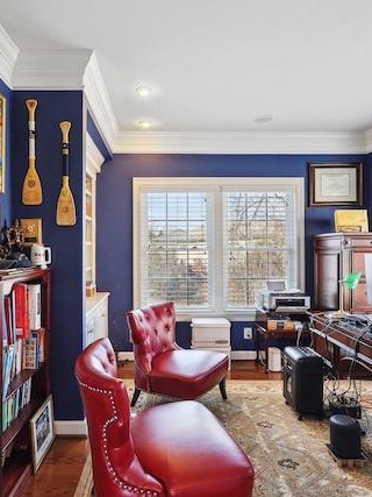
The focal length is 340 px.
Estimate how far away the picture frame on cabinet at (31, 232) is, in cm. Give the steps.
Endpoints: (29, 218), (29, 247)
Physical size: about 21.5 cm
Apparent size = 247 - 218 = 29 px
Depth = focal length * physical size / apparent size = 340 * 21.5 / 29 = 252.1 cm
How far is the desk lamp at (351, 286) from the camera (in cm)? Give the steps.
Endpoints: (354, 272), (334, 317)
Physical size: about 40.2 cm
Apparent size = sqrt((354 - 334)^2 + (317 - 272)^2) = 49 px
Depth = focal length * physical size / apparent size = 340 * 40.2 / 49 = 278.9 cm
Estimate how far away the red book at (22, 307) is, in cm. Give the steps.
Endpoints: (20, 283), (22, 338)
Physical size: about 32.9 cm
Apparent size = sqrt((22 - 20)^2 + (338 - 283)^2) = 55 px
Depth = focal length * physical size / apparent size = 340 * 32.9 / 55 = 203.4 cm
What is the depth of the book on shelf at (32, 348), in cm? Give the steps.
Endpoints: (31, 332), (31, 369)
Physical size: about 24.2 cm
Apparent size = 369 - 332 = 37 px
Depth = focal length * physical size / apparent size = 340 * 24.2 / 37 = 222.4 cm
